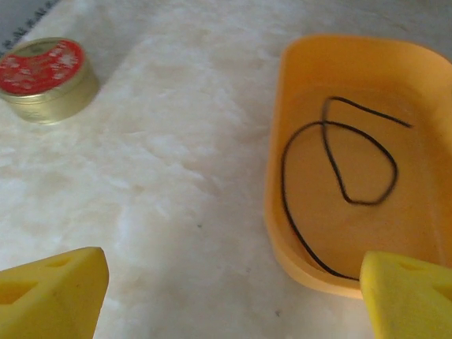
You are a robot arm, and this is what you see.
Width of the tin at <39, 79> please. The tin at <39, 79>: about 0.089 m.
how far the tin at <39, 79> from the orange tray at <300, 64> My estimate is 0.266 m.
